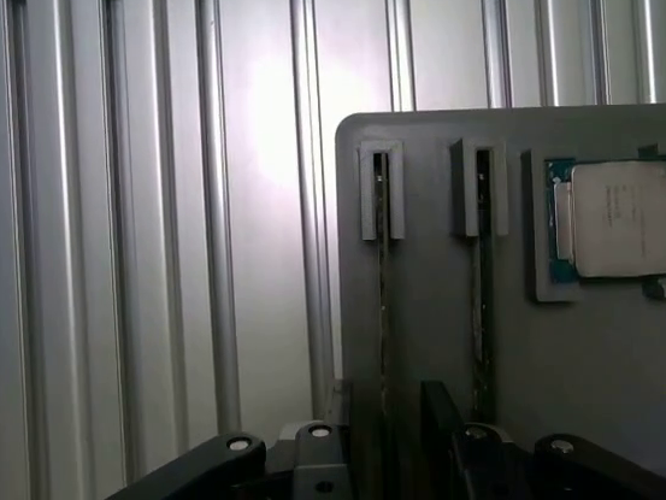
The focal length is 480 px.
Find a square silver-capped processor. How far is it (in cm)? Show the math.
Location: (622, 221)
Edge pixels: (624, 162), (624, 277)
Span in pixels = 277 - 162 = 115 px
Actual span ~ 4.2 cm
Distance = focal length * actual span / span in pixels = 480 * 4.2 / 115 = 17.5 cm
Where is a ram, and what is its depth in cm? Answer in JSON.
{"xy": [383, 283], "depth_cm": 17.9}
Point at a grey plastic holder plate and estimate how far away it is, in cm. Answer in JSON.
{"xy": [617, 403], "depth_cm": 18.5}
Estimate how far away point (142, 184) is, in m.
0.20
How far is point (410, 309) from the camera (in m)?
0.19
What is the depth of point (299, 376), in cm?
19.3
